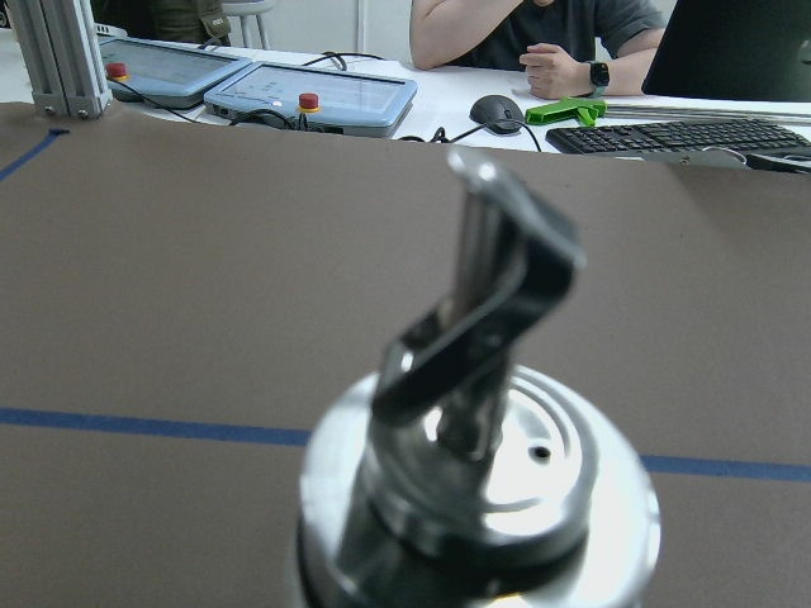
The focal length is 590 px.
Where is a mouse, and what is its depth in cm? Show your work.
Location: (499, 110)
Edge pixels: (475, 102), (523, 126)
Apparent span = sqrt((523 - 475)^2 + (126 - 102)^2) = 54 px
True span: about 9.1 cm
Depth = focal length * true span / apparent span = 590 * 9.1 / 54 = 99.4 cm
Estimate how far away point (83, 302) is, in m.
0.366
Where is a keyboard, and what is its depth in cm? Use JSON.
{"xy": [686, 136], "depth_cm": 93.3}
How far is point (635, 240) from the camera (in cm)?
48.5
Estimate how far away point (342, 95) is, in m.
0.934
